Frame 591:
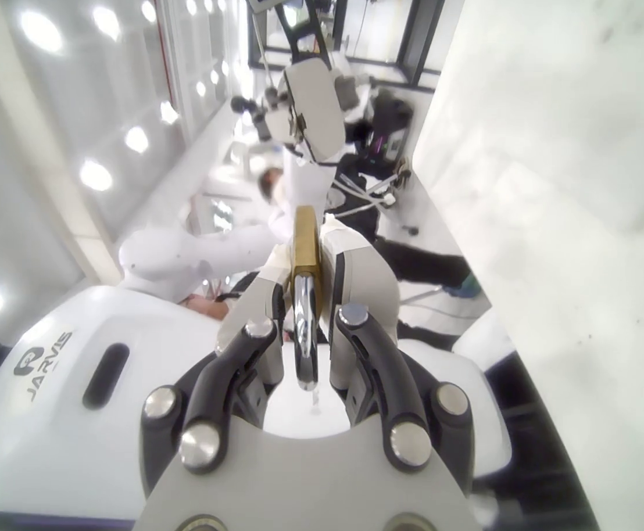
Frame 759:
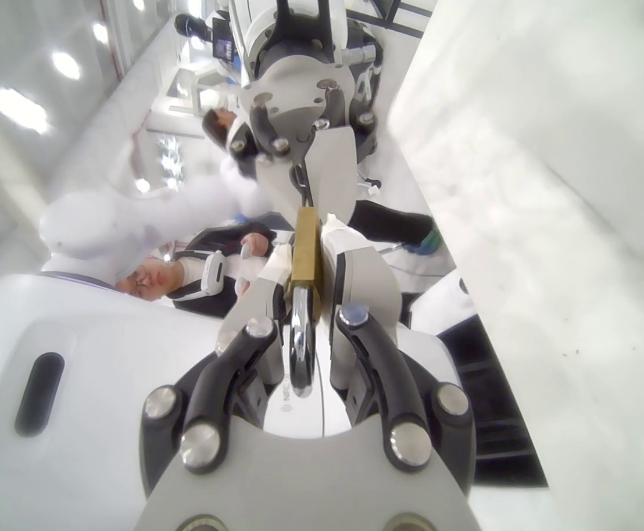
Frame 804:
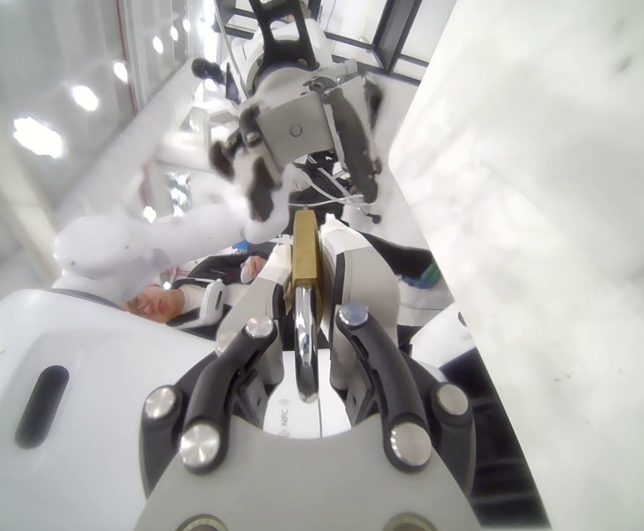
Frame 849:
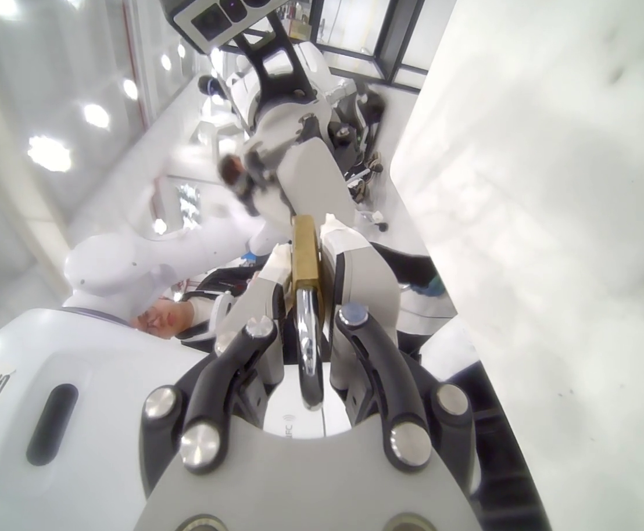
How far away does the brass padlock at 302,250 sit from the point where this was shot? approximately 0.4 ft
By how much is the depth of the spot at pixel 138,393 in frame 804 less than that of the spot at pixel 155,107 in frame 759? 12.2 ft
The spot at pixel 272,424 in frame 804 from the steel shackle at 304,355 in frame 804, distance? approximately 0.8 ft
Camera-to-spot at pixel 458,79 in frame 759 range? approximately 1.1 ft
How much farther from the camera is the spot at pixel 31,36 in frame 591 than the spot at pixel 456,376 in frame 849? 5.5 ft
